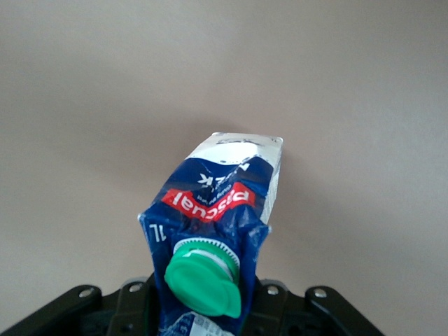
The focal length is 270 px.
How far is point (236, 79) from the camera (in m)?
0.33
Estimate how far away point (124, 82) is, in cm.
34.4
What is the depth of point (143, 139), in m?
0.36
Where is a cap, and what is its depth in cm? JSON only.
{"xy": [204, 281], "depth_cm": 10.8}
